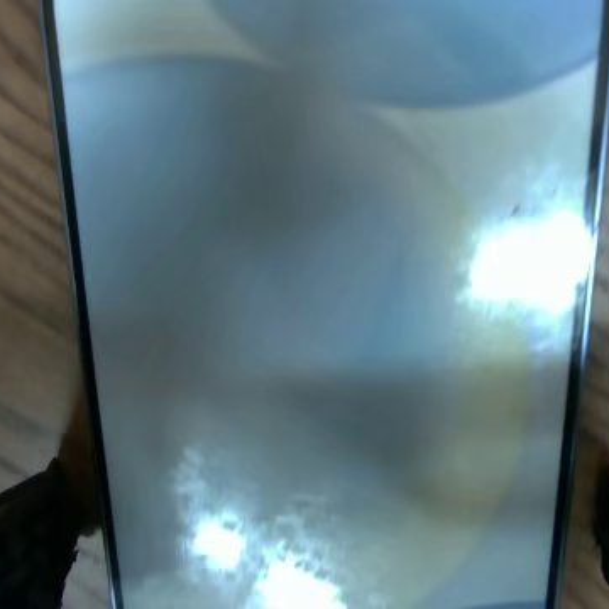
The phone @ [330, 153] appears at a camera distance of 76 millimetres.
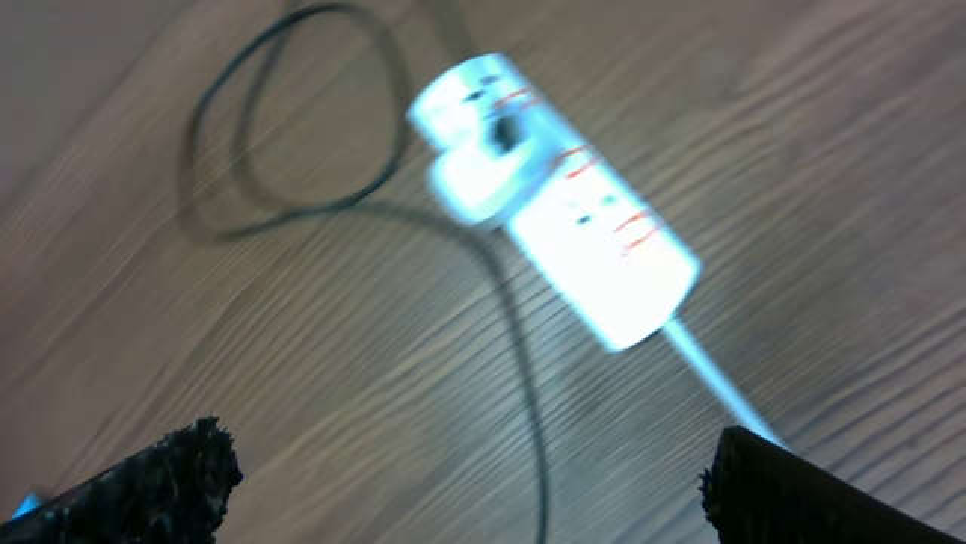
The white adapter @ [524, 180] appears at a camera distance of 269 millimetres.
